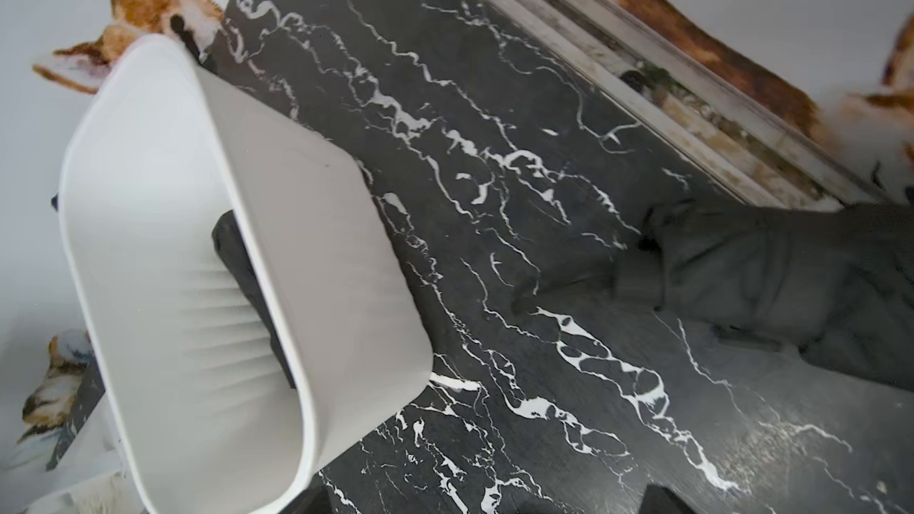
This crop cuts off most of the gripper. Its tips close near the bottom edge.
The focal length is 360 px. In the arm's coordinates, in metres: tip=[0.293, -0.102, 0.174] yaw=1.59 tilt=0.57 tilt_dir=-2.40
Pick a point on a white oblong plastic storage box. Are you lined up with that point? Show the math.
White oblong plastic storage box: at (179, 152)
Where the gripper would land: (583, 370)
Error right in the picture ≈ -0.271 m
Error up in the picture ≈ 0.143 m
Picture right, in the arm's axes = (cos(yaw), sin(yaw)) = (cos(1.59), sin(1.59)) = (-0.019, 1.000)
Picture up, in the arm's axes = (-sin(yaw), cos(yaw)) = (-1.000, -0.019)
Move = error right * picture right + error up * picture up = -0.271 * (-0.019, 1.000) + 0.143 * (-1.000, -0.019) = (-0.138, -0.274) m
New position = tip + move = (0.293, -0.102) + (-0.138, -0.274) = (0.155, -0.376) m
Length of the move = sqrt((-0.138)^2 + (-0.274)^2) = 0.307 m
Lined up (within 0.02 m)? 0.307 >= 0.02, so no
